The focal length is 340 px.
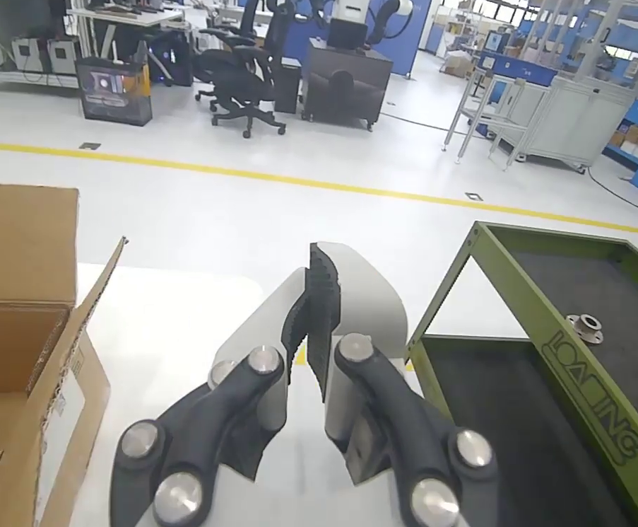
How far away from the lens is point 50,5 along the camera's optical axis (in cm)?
272.0

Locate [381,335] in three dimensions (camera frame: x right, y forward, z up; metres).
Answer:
(0.018, 0.100, -0.021)

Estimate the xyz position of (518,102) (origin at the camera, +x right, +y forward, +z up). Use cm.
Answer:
(201.5, 338.9, 162.9)

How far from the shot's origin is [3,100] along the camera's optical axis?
8.536 feet

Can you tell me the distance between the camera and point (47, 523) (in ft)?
0.915

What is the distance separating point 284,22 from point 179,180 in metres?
1.438

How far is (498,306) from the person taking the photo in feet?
5.454

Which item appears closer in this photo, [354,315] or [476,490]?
[476,490]

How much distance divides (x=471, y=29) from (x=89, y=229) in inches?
281.89

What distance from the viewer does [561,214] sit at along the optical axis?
2715 millimetres

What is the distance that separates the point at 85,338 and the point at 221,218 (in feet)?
5.138

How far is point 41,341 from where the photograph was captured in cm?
35.5

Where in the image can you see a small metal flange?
(583, 326)

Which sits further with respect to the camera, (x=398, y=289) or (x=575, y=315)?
(x=398, y=289)

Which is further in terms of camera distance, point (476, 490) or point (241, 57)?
point (241, 57)

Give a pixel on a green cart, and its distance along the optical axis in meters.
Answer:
(581, 404), 0.388 meters

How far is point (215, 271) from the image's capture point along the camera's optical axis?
1.522 metres

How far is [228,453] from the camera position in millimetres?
70

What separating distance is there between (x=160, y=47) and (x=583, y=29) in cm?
451.5
